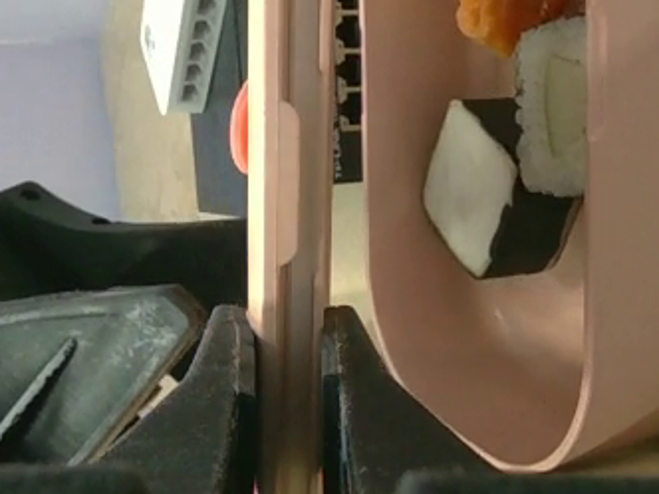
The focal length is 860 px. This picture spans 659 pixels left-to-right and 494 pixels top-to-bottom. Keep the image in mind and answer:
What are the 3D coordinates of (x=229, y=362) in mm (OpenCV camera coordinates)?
(-13, 15, 115)

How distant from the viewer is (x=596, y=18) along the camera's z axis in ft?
0.527

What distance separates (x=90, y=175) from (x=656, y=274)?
816mm

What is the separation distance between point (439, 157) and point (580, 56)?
0.067 meters

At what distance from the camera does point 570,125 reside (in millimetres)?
193

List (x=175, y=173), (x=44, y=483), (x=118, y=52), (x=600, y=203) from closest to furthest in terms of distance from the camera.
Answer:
(x=44, y=483) < (x=600, y=203) < (x=175, y=173) < (x=118, y=52)

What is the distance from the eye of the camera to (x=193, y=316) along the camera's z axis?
21.9 centimetres

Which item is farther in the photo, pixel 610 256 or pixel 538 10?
pixel 538 10

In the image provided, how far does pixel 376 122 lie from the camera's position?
25.2cm

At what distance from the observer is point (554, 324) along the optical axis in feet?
0.831

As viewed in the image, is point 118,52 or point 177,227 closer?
point 177,227

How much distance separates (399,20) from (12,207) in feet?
0.505

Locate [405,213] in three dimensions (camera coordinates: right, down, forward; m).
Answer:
(0.023, -0.010, 0.259)

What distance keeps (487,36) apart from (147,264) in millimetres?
136

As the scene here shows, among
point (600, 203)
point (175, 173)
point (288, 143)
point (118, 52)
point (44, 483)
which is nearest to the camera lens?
point (44, 483)

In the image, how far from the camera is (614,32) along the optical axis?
0.162 meters

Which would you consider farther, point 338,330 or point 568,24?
point 568,24

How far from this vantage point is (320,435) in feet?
0.301

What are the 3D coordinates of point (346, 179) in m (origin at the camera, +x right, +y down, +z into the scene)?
(0.006, -0.026, 0.327)

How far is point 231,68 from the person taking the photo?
0.425m

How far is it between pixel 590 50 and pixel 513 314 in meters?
0.122

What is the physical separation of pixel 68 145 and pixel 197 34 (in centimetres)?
53.3

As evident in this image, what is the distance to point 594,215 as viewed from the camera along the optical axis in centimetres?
16.7
